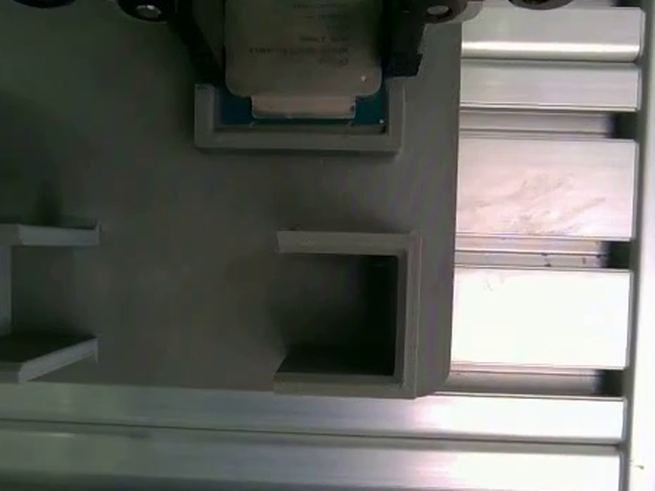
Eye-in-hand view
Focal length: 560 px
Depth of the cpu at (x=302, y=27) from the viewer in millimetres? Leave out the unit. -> 151
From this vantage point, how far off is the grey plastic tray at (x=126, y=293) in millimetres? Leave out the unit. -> 170
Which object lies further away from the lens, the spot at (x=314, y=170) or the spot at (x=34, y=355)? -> spot at (x=314, y=170)
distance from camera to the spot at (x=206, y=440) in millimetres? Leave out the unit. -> 175
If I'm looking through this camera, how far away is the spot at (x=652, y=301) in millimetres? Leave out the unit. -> 167
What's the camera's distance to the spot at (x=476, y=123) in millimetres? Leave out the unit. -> 172
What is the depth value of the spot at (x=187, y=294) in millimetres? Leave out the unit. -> 169
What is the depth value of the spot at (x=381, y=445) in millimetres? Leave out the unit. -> 172
